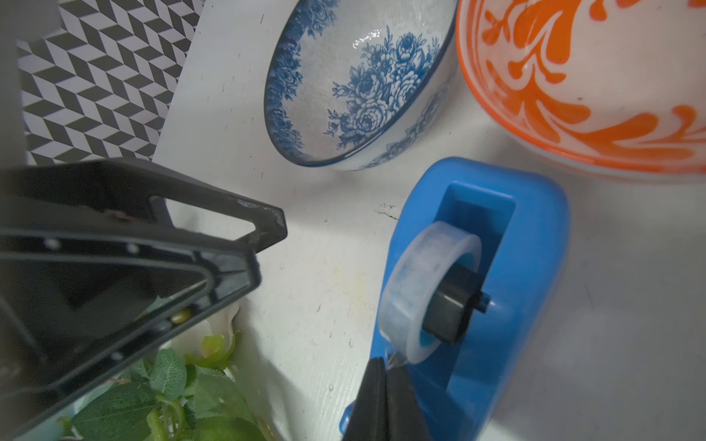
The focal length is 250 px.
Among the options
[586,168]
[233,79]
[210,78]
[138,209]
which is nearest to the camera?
[586,168]

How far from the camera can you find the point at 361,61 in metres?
0.164

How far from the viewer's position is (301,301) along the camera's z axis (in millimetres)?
176

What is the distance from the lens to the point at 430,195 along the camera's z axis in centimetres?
8.9

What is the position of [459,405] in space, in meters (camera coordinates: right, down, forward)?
(0.029, 0.053, 0.080)

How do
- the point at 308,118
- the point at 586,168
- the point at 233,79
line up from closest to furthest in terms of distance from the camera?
the point at 586,168 → the point at 308,118 → the point at 233,79

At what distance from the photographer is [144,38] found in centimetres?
41.7

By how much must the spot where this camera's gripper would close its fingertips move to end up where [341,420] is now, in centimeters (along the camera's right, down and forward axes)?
(-0.8, -0.4, -3.0)

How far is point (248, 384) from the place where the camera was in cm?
18.8

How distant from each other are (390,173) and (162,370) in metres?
0.201

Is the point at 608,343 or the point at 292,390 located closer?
the point at 608,343

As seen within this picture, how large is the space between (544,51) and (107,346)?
191 mm

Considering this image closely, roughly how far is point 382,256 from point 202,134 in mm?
319

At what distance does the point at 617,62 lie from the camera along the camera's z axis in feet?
0.311

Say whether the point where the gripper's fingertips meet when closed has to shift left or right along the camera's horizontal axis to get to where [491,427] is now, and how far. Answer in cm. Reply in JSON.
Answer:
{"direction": "right", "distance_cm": 5.1}

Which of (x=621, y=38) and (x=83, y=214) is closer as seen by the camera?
(x=83, y=214)

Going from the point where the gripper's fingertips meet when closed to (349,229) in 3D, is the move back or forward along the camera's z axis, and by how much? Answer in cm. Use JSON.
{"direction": "forward", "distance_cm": 7.0}

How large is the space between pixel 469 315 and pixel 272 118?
144mm

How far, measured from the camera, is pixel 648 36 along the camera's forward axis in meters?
0.090

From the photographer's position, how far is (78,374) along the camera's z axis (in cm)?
7.7

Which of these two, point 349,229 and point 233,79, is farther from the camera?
point 233,79

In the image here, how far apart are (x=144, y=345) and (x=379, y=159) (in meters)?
0.113

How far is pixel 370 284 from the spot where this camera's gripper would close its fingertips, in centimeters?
5.7

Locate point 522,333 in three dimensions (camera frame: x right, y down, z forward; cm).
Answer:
(4.4, 2.8, 7.2)

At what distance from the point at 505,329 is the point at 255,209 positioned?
114 millimetres

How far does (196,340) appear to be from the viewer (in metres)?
0.174

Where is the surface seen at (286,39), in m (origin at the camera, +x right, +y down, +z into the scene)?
(-0.053, -0.113, 0.157)
